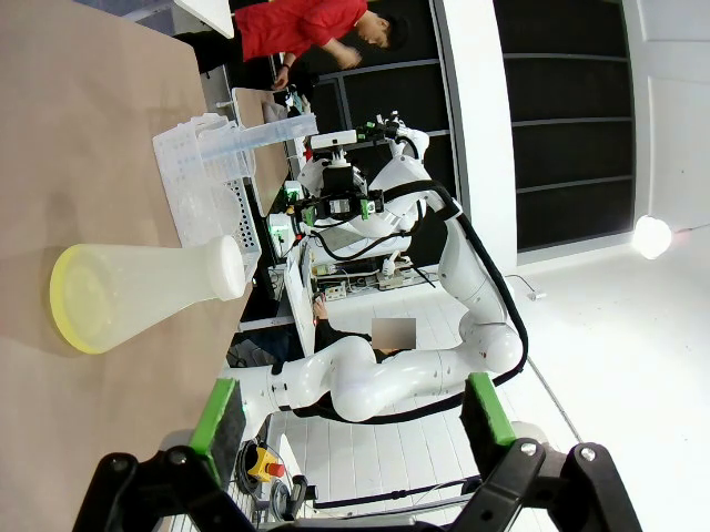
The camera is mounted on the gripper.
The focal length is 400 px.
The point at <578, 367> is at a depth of 3.2 meters.
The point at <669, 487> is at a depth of 1.9 meters.
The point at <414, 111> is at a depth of 4.3 meters.
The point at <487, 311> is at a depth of 0.8 meters.
